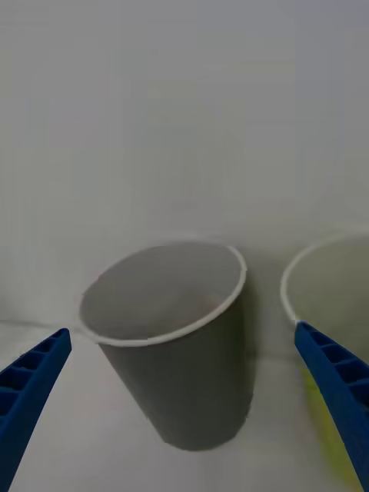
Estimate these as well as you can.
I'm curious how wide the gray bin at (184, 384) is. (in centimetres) 17.1
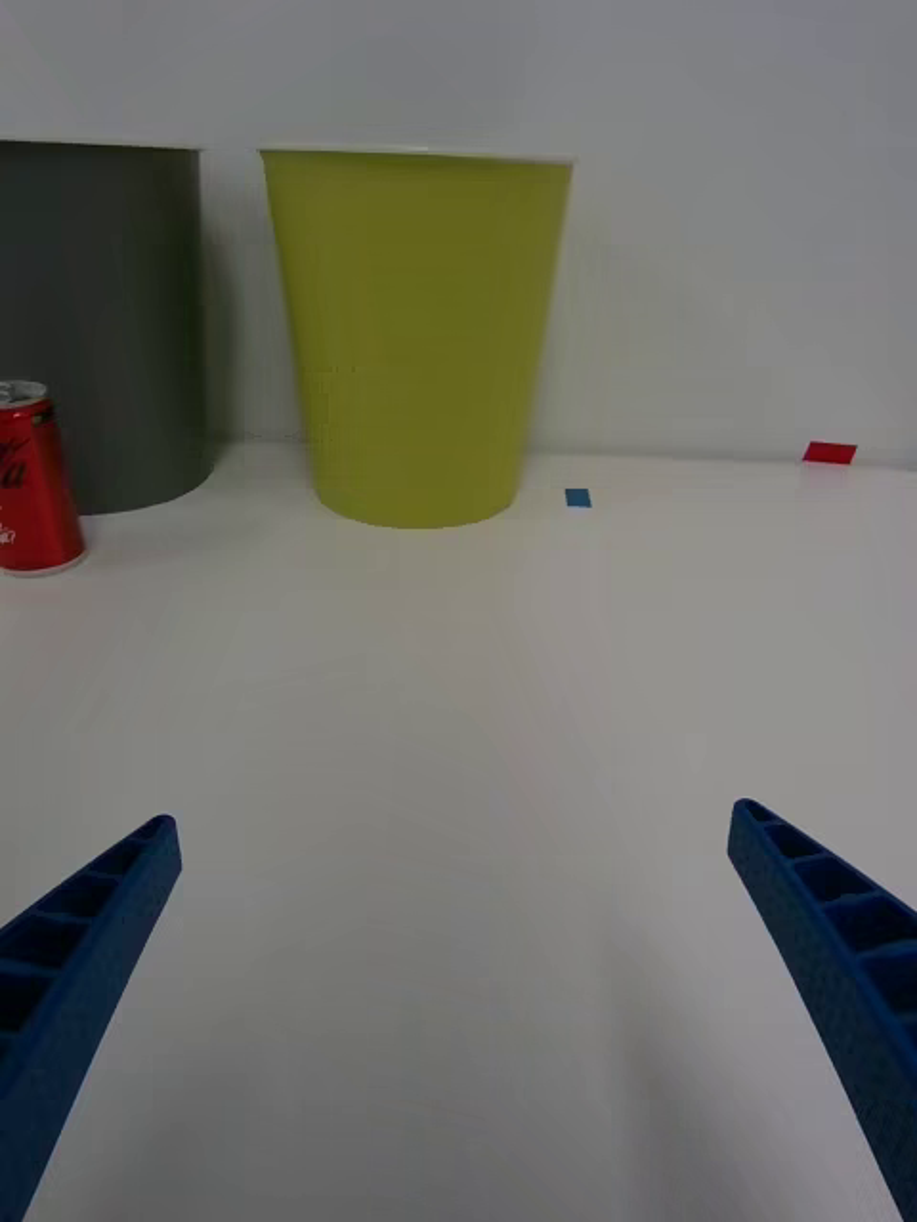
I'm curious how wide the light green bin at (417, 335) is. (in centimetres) 17.0
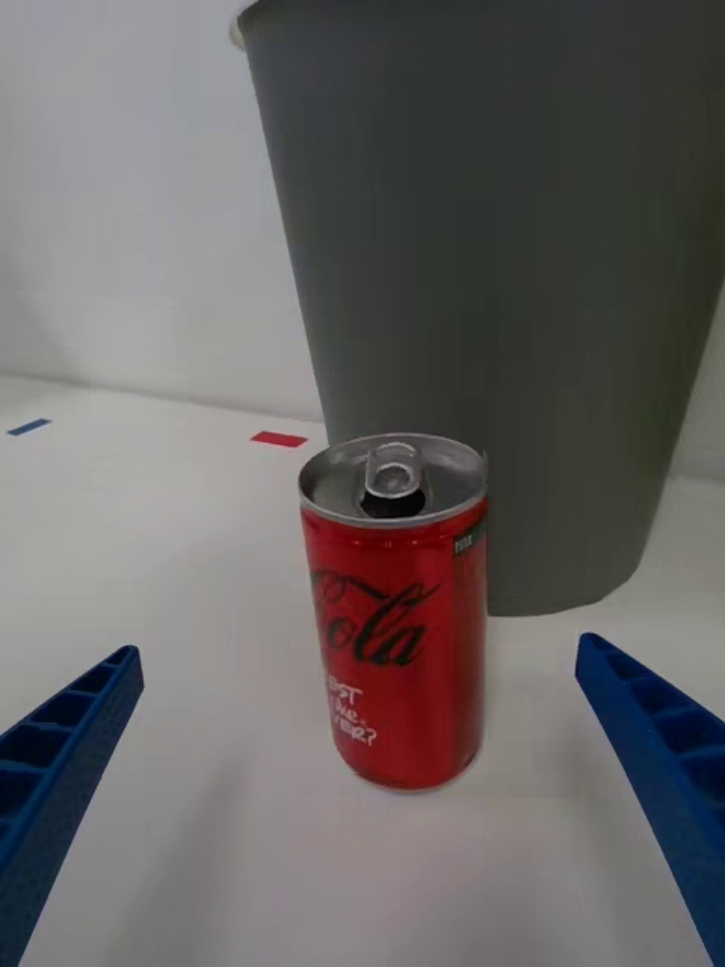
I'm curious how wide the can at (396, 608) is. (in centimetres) 5.0
